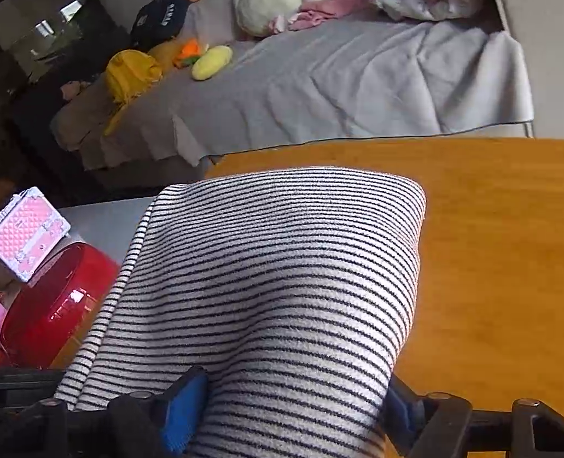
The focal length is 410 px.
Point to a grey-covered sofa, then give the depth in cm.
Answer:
(338, 79), 87.7 cm

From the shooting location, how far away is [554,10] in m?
0.491

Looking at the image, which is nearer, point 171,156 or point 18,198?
point 18,198

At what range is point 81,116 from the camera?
6.753ft

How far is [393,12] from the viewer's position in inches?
32.91

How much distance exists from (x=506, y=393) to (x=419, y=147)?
20.9cm

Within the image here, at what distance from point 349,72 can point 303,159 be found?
569mm

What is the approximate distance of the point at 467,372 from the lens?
0.159 metres

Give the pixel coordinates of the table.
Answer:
(557,265)

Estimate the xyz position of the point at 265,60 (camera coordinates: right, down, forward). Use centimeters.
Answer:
(-5.1, -50.8, 114.6)

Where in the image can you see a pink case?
(27, 232)

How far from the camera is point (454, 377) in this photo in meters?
0.160

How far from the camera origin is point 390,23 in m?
0.865

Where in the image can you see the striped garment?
(284, 292)

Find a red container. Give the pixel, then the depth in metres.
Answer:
(59,303), 0.530 metres

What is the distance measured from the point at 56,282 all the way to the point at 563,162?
26.32 inches

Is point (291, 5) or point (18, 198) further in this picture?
point (291, 5)

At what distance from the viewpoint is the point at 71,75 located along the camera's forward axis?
88.32 inches

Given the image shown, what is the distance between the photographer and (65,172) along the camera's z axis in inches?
89.30

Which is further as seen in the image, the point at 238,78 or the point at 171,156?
the point at 171,156

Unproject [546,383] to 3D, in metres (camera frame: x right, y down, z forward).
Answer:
(0.112, 0.062, 0.135)

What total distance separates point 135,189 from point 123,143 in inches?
15.89
